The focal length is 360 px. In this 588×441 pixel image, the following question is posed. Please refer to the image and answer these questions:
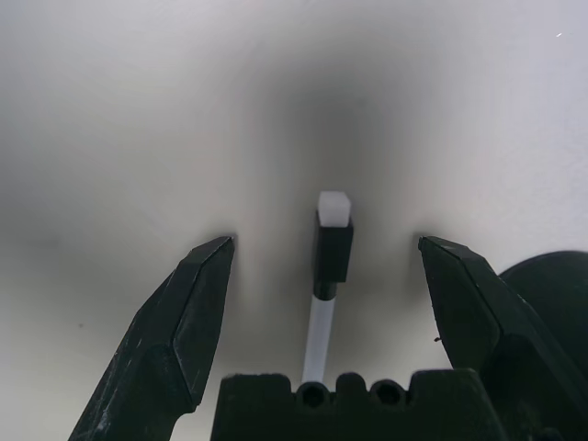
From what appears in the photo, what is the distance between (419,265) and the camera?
0.455ft

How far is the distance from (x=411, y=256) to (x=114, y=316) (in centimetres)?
12.2

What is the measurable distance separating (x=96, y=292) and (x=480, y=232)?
0.148 meters

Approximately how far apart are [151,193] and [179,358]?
62 millimetres

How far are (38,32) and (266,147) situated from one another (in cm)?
6.7

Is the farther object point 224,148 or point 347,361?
point 347,361

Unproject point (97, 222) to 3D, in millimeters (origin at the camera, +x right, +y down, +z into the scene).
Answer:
(-66, 1, 125)

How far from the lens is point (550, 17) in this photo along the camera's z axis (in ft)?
0.311

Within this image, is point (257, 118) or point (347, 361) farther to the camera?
point (347, 361)

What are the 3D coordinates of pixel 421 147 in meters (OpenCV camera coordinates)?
(0.041, -0.022, 0.113)

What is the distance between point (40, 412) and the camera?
0.185 meters

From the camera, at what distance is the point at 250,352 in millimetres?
163

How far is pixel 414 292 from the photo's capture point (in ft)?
0.480

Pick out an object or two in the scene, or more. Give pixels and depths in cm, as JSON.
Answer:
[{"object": "pen", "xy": [333, 252], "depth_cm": 12.1}]

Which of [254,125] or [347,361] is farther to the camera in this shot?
[347,361]

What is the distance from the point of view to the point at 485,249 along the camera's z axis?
0.444 feet

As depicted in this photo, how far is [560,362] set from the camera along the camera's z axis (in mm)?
68

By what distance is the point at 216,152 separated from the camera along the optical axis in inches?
4.42
